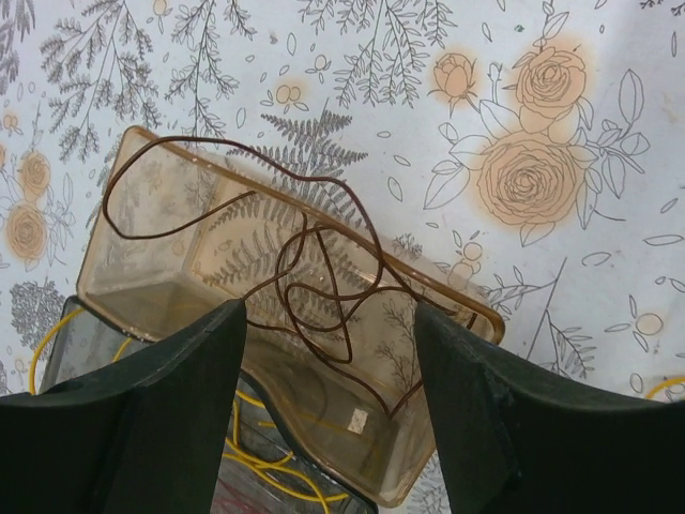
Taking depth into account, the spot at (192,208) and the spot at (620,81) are 21.3 cm apart.
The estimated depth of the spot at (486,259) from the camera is 19.0 cm.
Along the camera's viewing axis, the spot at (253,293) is 23.1 cm out.
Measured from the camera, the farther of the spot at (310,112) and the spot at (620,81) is the spot at (310,112).
